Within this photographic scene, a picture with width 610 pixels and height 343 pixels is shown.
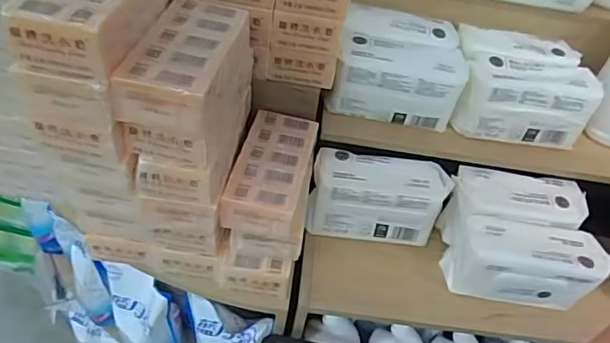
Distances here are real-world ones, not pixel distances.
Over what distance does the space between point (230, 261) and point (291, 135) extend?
180 millimetres

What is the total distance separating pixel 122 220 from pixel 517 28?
660 mm

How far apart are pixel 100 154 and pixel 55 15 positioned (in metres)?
0.14

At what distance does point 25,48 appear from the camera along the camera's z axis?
459mm

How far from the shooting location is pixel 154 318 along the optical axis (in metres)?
0.76

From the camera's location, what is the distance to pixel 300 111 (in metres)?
0.70

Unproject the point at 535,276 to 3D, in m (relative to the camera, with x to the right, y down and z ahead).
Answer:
(0.303, 0.138, 0.662)

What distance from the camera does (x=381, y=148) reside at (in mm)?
740

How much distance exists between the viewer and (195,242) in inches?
25.28

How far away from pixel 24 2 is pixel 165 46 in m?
0.12

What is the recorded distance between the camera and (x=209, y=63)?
50.2 centimetres

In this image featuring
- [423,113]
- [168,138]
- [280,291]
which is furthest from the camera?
[423,113]

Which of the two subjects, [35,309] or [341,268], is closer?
[341,268]

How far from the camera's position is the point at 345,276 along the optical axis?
2.359 feet

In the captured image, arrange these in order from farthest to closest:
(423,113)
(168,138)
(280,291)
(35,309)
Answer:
(35,309) → (423,113) → (280,291) → (168,138)

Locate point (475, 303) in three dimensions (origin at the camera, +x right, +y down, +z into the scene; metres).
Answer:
(0.240, 0.185, 0.715)

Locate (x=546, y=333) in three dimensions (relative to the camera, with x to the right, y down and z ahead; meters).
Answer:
(0.332, 0.223, 0.694)

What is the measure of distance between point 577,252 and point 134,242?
0.58 metres

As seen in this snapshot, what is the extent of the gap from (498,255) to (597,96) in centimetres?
27.7

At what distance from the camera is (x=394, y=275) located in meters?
0.72

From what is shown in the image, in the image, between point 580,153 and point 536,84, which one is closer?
point 536,84

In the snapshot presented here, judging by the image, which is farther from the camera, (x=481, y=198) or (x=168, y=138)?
(x=481, y=198)

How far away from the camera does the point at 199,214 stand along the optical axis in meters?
0.58
